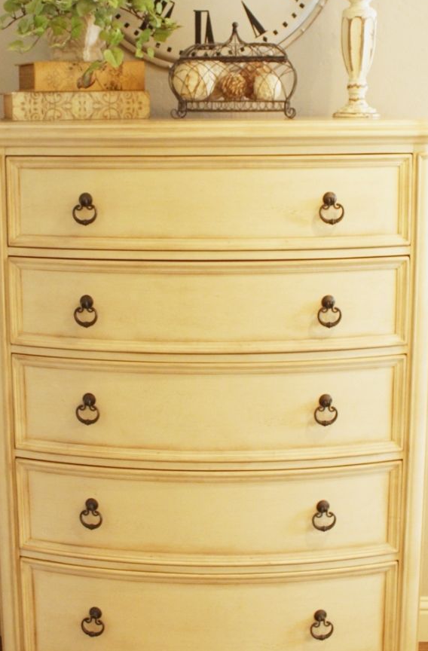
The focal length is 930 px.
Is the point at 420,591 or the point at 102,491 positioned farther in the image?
the point at 420,591

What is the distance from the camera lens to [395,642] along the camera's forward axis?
2.25 metres

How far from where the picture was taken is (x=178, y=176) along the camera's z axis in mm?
1951

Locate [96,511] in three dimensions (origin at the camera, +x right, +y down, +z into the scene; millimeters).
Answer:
(-268, 422, 2141)

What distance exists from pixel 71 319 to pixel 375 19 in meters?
0.99

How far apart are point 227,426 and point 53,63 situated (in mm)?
913

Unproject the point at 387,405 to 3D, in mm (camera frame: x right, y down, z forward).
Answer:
(392, 180, 2132)

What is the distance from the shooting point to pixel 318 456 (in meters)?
2.10

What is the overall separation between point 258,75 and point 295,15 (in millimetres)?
334

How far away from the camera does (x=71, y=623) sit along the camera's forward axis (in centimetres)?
223

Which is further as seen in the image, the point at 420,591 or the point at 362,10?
the point at 420,591

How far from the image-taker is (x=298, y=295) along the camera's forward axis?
2.02 m

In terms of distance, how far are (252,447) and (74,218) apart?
2.09ft

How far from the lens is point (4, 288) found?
2.06 meters

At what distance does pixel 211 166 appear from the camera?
195 cm

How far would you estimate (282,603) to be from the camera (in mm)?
2174

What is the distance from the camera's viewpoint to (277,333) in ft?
6.66

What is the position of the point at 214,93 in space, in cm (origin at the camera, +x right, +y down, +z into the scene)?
(0, -54, 216)

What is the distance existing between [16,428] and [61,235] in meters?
0.46

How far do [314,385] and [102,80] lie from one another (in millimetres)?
850

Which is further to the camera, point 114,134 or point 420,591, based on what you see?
point 420,591
